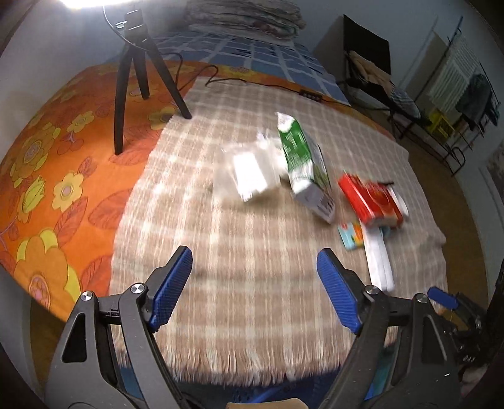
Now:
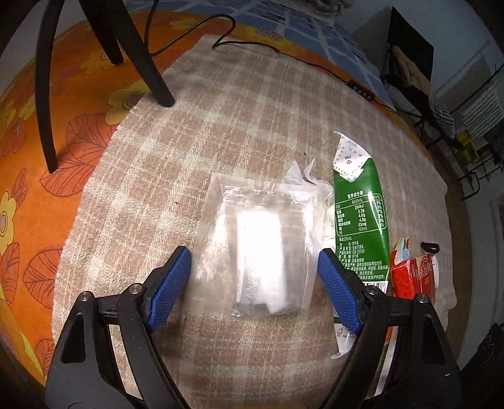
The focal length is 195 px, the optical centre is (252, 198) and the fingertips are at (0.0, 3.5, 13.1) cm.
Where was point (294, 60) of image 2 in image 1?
[257, 85]
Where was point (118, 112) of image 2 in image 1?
[159, 123]
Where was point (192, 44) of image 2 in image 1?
[192, 84]
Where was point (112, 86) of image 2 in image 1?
[149, 110]
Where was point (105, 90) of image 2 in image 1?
[145, 112]
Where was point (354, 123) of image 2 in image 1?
[303, 116]
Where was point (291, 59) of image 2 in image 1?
[255, 85]
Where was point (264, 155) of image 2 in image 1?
[245, 135]
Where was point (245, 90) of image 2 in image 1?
[229, 107]
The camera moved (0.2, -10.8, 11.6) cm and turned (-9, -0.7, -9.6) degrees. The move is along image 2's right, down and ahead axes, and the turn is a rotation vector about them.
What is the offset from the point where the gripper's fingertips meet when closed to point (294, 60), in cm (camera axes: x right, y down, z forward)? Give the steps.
In image 1: (257, 85)
Lens distortion: too large to triangulate
Depth by eye ≈ 22.6 cm
Right of the camera ≈ 6.1 cm
Down from the camera ≈ -20.1 cm
Offset = (right, down, depth) - fingertips = (6.1, -20.1, 22.6) - (0.0, 3.5, 13.1) = (6.1, -23.6, 9.5) cm
Would closing now pinch that exact spot? no
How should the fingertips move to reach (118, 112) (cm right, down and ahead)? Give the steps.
In image 1: (159, 123)
Lens distortion: too large to triangulate
Depth by eye ≈ 13.8 cm
Right of the camera ≈ -12.7 cm
Down from the camera ≈ -8.2 cm
Offset = (right, down, depth) - fingertips = (-12.7, -8.2, 13.8) - (0.0, 3.5, 13.1) = (-12.7, -11.7, 0.7) cm
Would closing now pinch that exact spot? no
